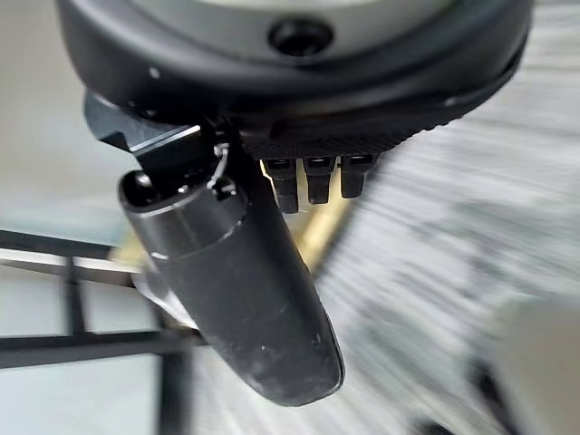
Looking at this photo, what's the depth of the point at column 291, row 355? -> 9.6 cm
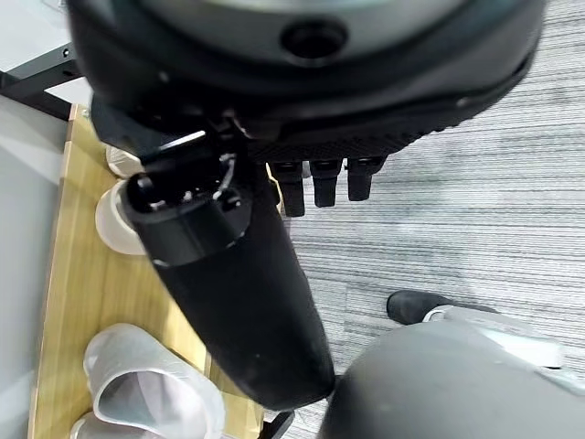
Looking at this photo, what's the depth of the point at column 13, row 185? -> 31.8 cm
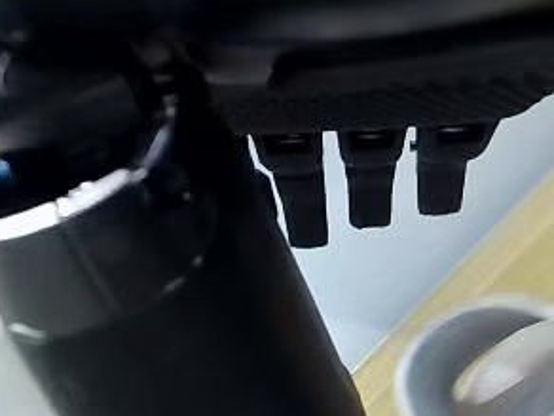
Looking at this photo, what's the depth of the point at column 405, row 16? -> 5.2 cm
